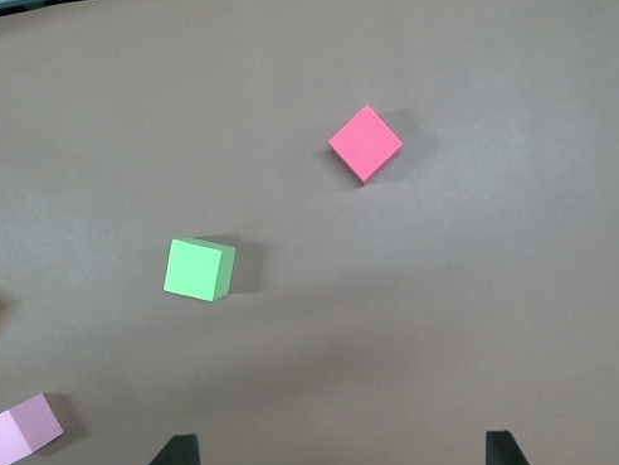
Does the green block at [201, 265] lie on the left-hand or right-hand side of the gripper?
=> Left.
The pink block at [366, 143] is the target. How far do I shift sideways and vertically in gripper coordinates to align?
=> Right: 3 mm, up: 146 mm.
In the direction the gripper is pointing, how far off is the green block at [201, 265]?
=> 392 mm.
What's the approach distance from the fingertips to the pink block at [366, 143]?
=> 393 mm.
